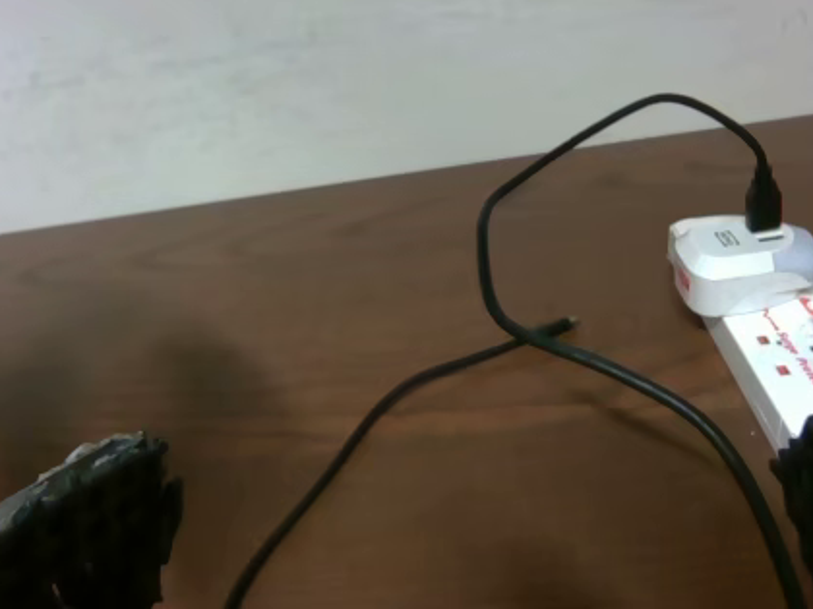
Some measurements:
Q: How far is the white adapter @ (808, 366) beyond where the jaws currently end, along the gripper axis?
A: 6.7 in.
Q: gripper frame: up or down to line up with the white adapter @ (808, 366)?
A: Down.
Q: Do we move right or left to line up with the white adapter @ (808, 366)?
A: Right.
